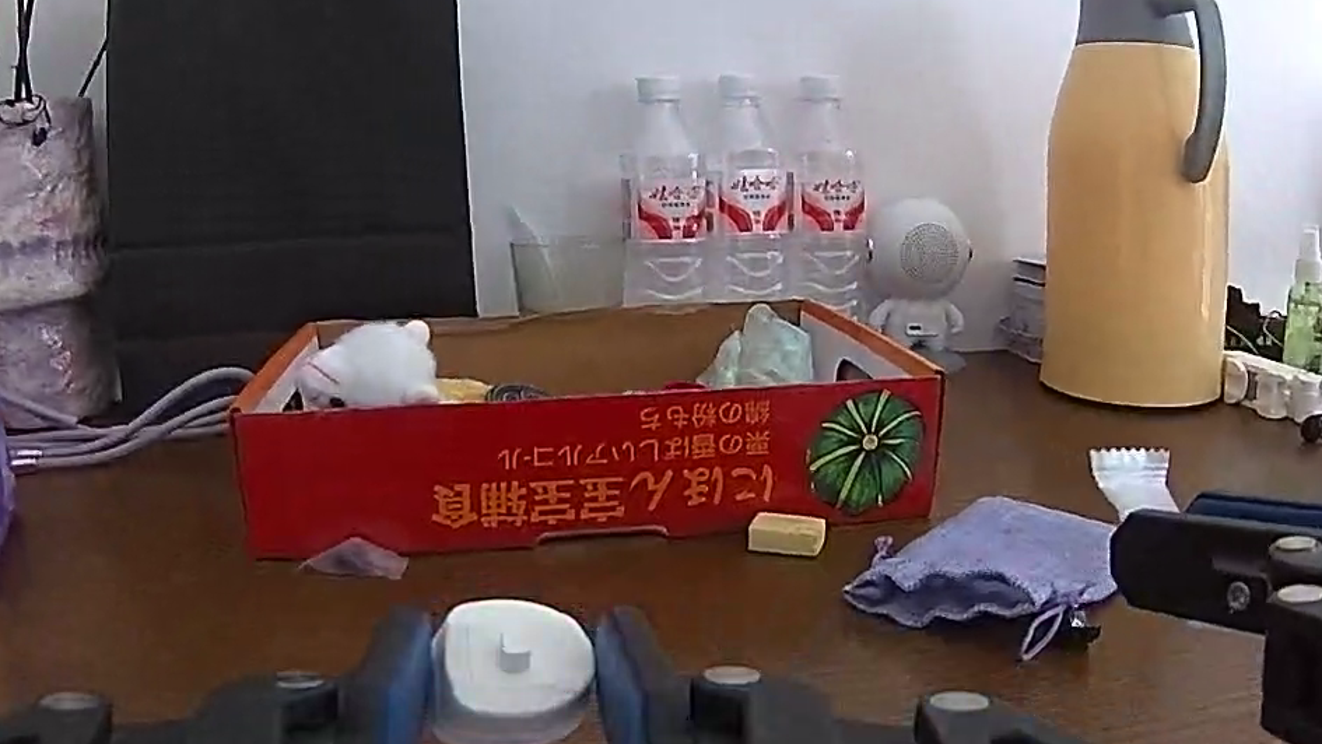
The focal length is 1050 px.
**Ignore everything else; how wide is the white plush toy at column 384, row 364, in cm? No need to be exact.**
Roughly 4 cm.

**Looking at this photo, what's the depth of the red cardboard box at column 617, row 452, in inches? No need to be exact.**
Looks like 18 in.

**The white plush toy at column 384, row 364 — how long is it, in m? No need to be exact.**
I'd guess 0.06 m.

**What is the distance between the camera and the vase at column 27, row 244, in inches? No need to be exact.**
Its depth is about 26 in.

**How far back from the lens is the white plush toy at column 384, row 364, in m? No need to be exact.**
The depth is 0.45 m.

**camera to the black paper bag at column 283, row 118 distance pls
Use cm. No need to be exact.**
Around 67 cm.

